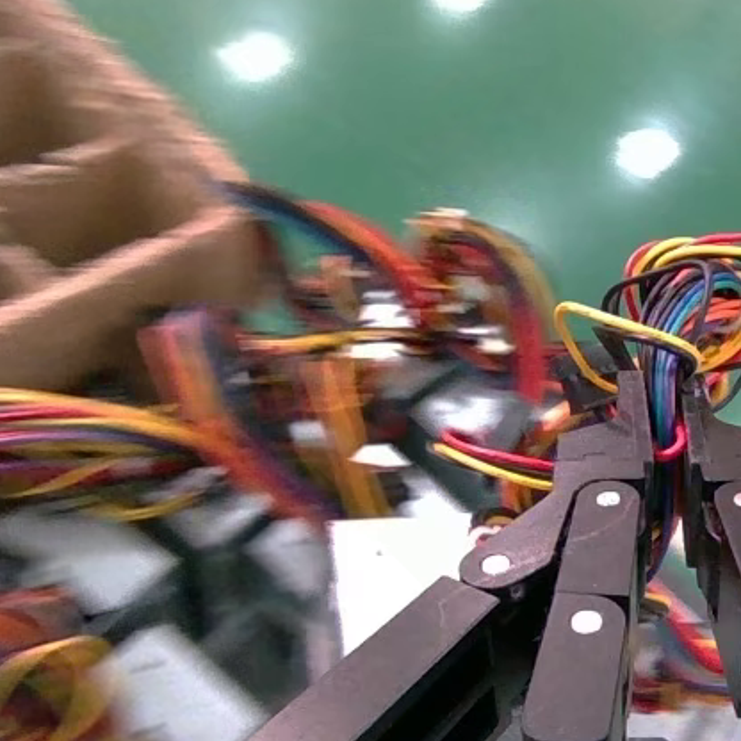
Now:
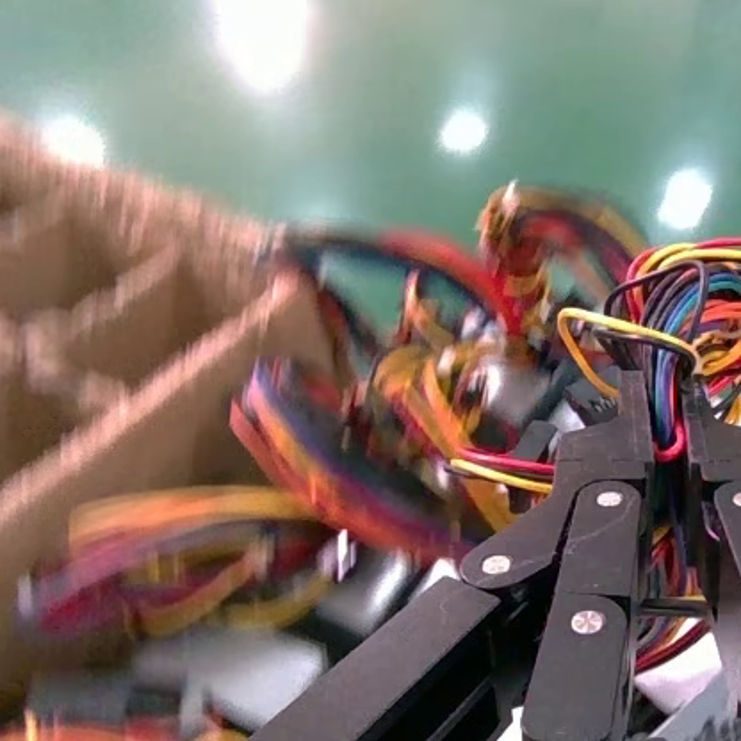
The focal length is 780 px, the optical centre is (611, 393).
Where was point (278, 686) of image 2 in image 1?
[127, 578]
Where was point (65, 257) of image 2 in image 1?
[13, 109]
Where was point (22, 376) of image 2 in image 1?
out of view
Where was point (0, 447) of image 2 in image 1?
out of view
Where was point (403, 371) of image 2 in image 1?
[313, 342]
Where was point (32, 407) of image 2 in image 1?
out of view
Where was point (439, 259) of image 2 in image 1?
[361, 239]
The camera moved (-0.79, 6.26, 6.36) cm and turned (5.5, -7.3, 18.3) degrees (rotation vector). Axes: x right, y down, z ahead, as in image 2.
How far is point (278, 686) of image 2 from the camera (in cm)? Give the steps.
Same point in image 1: (127, 578)
Lens distortion: small
With the camera's turn undone = (127, 578) rotated by (-5.5, 7.3, -18.3) degrees = (329, 769)
Parallax in y = 769 - 686 = 83 px
Pixels from centre = 769 - 393 = 376 px
Depth = (focal length × move down - pixels from centre × move ahead) / parallax = (780 × 6.26 - 376 × 6.36) / 83 = (4882.8 - 2391.36) / 83 = 2491.44 / 83 = 30.0 cm
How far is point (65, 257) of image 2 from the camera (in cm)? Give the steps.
Same point in image 1: (13, 109)
Lens distortion: too large to triangulate
Depth ≈ 45.8 cm
